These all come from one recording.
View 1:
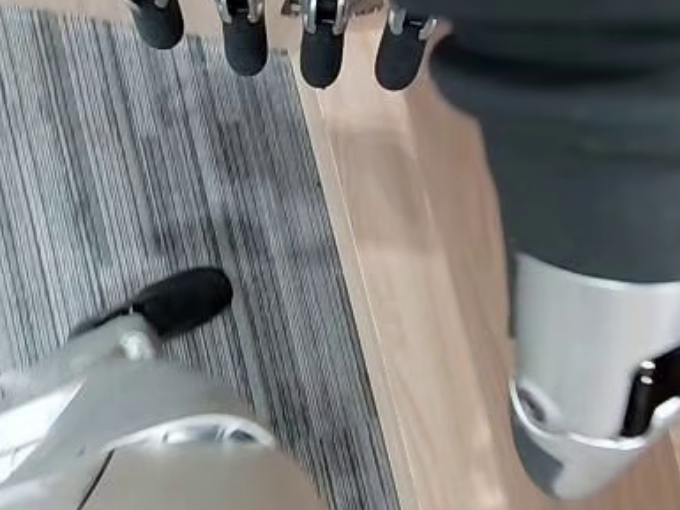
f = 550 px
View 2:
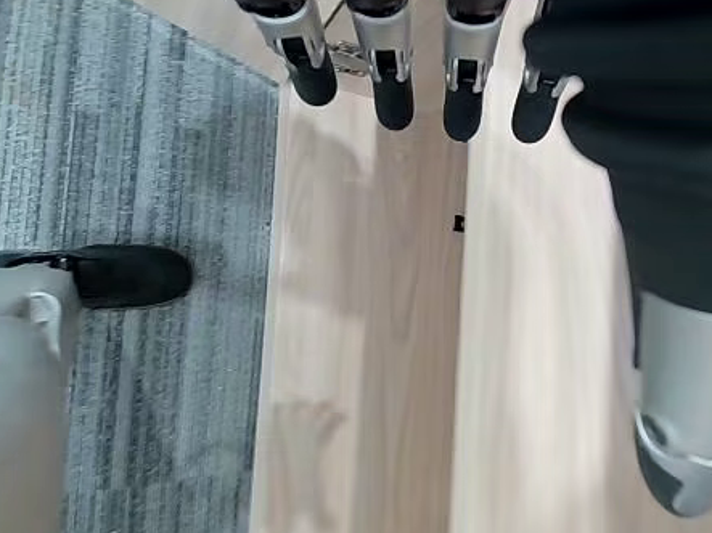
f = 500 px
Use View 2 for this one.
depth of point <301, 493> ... 602 millimeters
